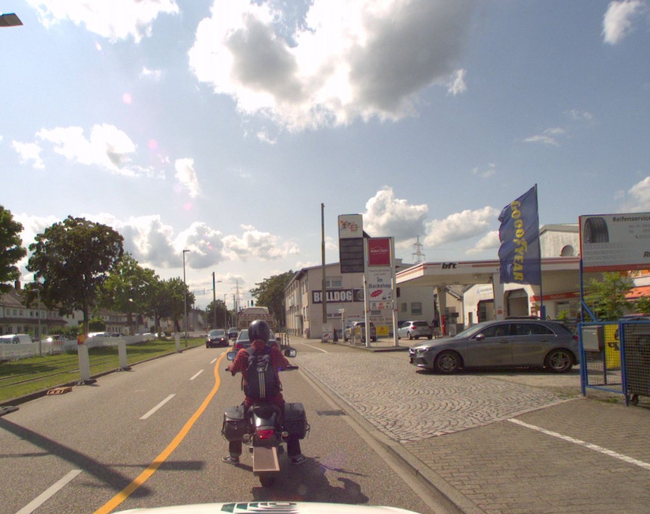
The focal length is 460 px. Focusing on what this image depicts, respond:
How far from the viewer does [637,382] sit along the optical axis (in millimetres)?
7848

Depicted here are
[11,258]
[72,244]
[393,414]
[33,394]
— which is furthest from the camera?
[72,244]

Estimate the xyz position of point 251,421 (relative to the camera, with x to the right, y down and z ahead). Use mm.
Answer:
(-762, 1642, 4478)

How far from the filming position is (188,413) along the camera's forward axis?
310 inches

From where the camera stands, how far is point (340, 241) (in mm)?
26471

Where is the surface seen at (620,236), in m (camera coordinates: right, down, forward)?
(5.11, -0.27, 9.32)

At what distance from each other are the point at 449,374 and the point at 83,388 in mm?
10199

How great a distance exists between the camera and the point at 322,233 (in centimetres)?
3776

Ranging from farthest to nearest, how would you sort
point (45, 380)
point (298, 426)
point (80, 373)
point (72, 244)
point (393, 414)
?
point (72, 244) → point (80, 373) → point (45, 380) → point (393, 414) → point (298, 426)

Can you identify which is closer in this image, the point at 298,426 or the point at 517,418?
the point at 298,426

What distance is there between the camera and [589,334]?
28.3 ft

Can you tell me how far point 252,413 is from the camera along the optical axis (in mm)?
4642

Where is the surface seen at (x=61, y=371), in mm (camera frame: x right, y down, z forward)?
(-11283, 4680, 17774)

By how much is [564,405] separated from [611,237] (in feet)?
10.6

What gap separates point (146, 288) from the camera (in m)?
56.0

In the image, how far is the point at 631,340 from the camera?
791cm

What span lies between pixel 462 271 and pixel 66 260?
31954 mm

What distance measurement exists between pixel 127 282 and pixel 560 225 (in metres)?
44.8

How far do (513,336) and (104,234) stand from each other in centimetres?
3555

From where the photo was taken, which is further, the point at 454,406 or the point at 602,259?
the point at 602,259

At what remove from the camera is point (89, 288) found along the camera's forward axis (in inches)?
1522

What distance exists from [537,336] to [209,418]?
30.3 ft

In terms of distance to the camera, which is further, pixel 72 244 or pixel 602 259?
pixel 72 244
